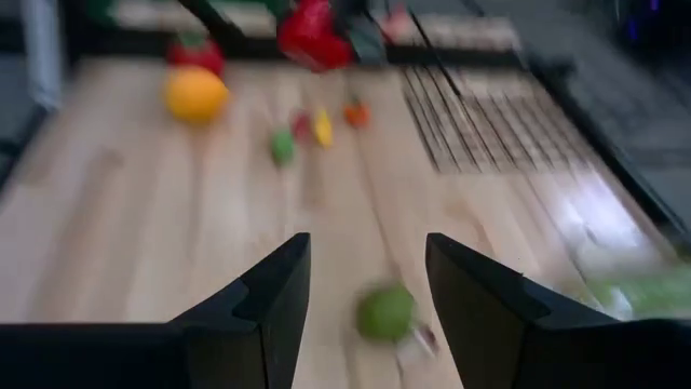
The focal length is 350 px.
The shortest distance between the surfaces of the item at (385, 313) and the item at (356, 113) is 0.24 m.
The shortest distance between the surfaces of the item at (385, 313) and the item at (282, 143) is 0.19 m.
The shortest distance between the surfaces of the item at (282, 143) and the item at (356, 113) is 0.09 m.
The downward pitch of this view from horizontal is 50 degrees.
